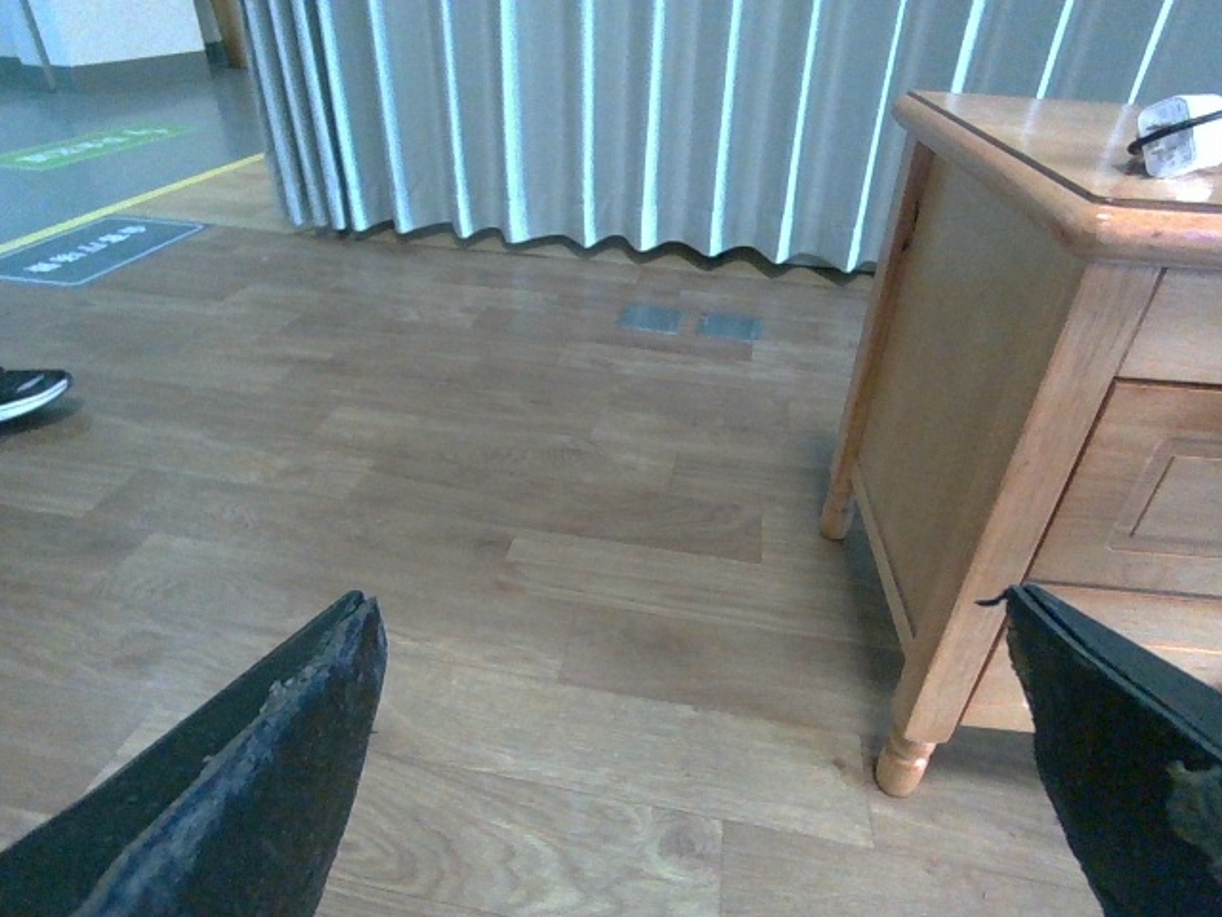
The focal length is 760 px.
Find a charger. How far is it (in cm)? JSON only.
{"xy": [1180, 136], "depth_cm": 39.3}
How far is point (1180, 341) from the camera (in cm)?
40.4
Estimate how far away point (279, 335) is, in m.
1.43
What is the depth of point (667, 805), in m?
0.65
